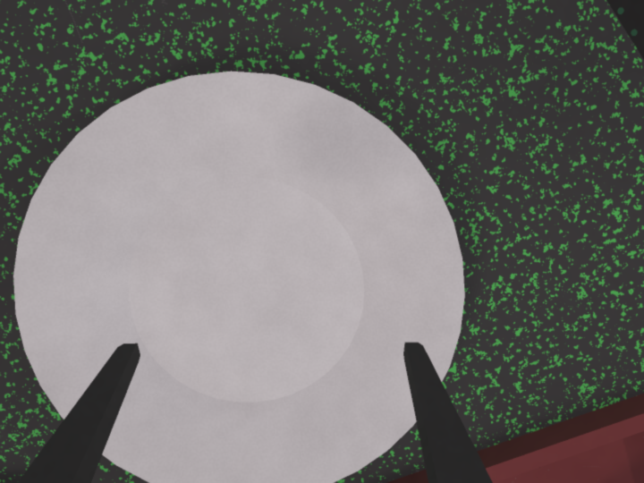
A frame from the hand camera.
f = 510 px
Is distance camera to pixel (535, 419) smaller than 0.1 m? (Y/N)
N
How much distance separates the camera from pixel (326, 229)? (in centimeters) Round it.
about 18 cm
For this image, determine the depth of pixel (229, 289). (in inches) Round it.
about 7 in
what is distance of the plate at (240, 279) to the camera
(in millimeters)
about 179 mm
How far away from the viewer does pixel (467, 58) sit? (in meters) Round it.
about 0.17 m
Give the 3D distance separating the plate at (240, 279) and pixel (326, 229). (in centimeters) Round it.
about 3 cm
